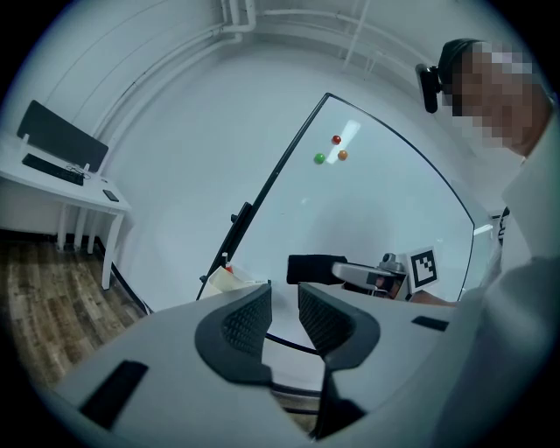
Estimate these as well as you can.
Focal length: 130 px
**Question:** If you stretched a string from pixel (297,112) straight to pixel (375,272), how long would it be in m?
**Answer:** 0.531

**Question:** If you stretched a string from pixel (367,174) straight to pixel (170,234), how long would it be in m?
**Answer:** 0.670

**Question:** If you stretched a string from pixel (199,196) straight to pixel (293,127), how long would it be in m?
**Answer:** 0.377

